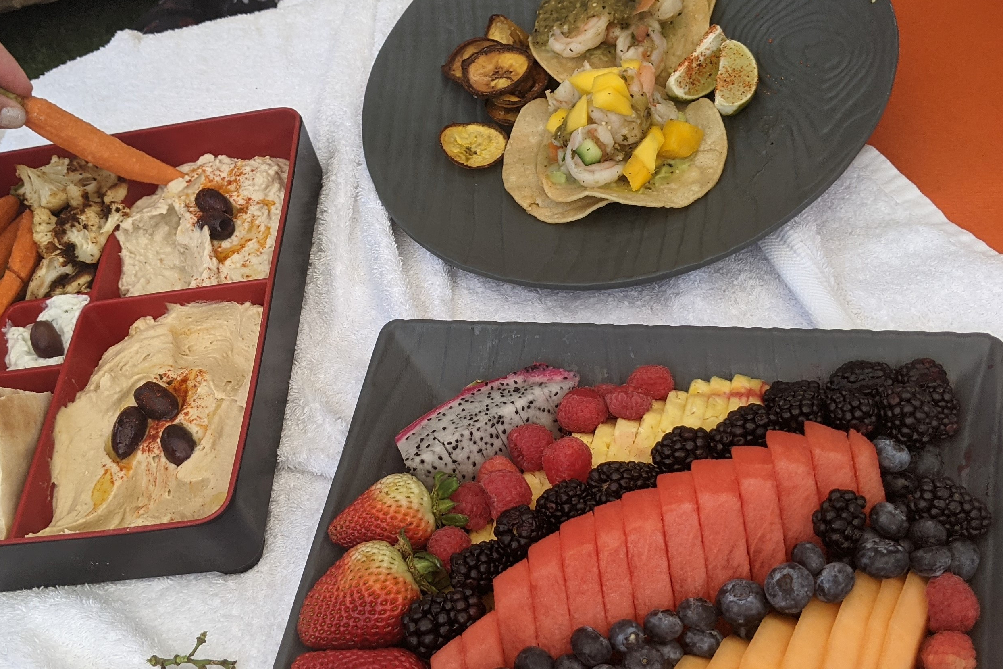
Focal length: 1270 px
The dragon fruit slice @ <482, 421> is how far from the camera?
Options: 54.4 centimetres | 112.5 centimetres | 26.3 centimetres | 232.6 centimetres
54.4 centimetres
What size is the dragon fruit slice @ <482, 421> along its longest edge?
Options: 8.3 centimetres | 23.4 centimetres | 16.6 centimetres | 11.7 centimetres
8.3 centimetres
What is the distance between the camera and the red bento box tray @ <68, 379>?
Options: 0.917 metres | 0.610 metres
0.610 metres
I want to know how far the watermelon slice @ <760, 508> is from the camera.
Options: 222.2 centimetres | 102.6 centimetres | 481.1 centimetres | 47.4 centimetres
47.4 centimetres
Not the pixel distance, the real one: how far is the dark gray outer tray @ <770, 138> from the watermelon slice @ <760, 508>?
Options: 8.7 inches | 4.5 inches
8.7 inches
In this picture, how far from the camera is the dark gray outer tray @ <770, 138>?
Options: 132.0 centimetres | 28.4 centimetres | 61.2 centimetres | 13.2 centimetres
61.2 centimetres
